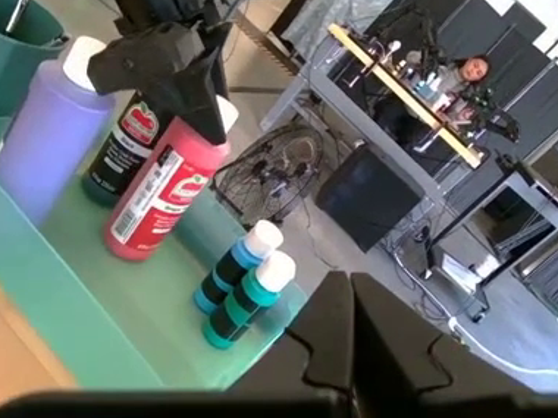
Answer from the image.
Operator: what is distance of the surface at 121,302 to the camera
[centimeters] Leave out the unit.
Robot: 39.0
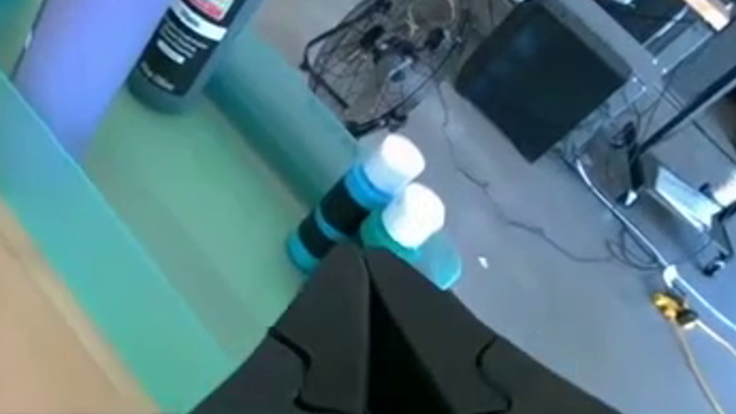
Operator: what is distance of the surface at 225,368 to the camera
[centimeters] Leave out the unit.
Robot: 27.5
